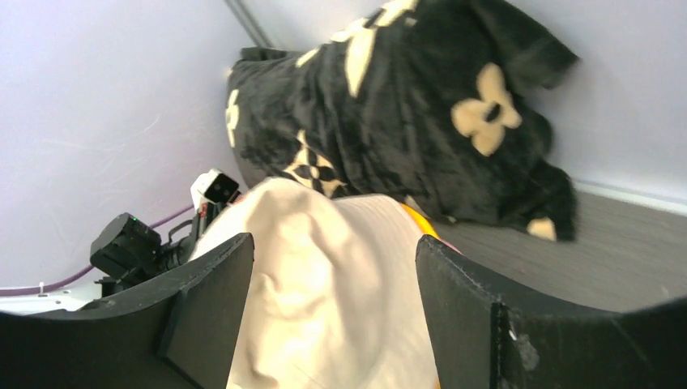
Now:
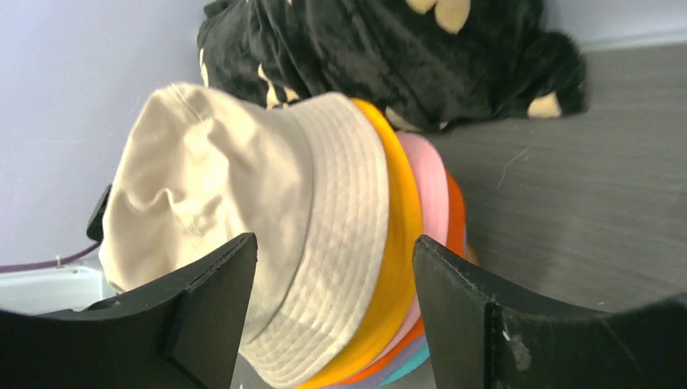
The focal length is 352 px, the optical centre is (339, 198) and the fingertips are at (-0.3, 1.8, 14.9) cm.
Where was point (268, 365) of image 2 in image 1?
out of view
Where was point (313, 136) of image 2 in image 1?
[380, 239]
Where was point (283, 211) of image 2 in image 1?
[368, 312]
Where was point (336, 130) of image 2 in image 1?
[397, 237]
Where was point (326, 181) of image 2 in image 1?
[395, 286]
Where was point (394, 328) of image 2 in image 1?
out of view
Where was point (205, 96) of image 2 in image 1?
[309, 196]
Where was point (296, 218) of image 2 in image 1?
[377, 320]
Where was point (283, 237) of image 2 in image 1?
[367, 336]
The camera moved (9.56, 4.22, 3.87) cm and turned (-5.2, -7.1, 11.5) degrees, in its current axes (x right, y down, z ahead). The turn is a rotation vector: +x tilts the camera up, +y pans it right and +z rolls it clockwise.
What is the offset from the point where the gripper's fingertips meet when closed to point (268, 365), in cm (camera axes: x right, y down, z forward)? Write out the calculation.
In image 1: out of view, so can't triangulate
Depth ≈ 24.1 cm
Right of the camera ≈ -4.9 cm
Down from the camera ≈ 11.6 cm
Offset = (right, down, depth) − fingertips = (-4.9, 11.6, 24.1) − (-0.3, 1.8, 14.9) = (-4.6, 9.8, 9.2) cm
Between the fingers? no
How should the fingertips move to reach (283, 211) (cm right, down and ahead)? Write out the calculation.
In image 1: (368, 312)
Lens distortion: small
Without the rotation = (368, 312) rotated by (5.2, 7.1, -11.5) degrees = (430, 268)
Parallax in x = 430 − 283 = 147 px
Pixels from centre = 430 − 339 = 91 px
Depth = (focal length × move right − pixels from centre × move ahead) ÷ parallax = (352 × 9.56 − 91 × 3.87) ÷ 147 = (3365.12 − 352.17) ÷ 147 = 3012.95 ÷ 147 = 20.5 cm
Right of the camera = (x − centre x) × depth ÷ focal length = (283 − 339) × 20.5 ÷ 352 = -3.3 cm
Down from the camera = (y − centre y) × depth ÷ focal length = (211 − 198) × 20.5 ÷ 352 = 0.8 cm
Offset = (right, down, depth) − fingertips = (-3.3, 0.8, 20.5) − (-0.3, 1.8, 14.9) = (-3.0, -1.0, 5.6) cm
Between the fingers? no
